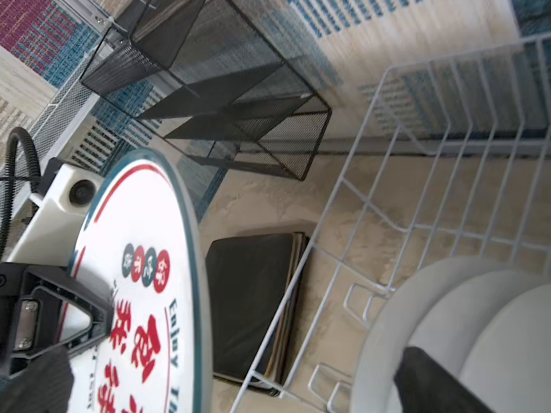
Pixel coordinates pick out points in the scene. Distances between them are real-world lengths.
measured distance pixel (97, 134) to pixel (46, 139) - 4 inches.
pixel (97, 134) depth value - 27 inches.
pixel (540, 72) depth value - 14 inches.
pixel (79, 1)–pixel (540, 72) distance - 29 inches.
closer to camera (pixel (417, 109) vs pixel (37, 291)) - Pixel (37, 291).
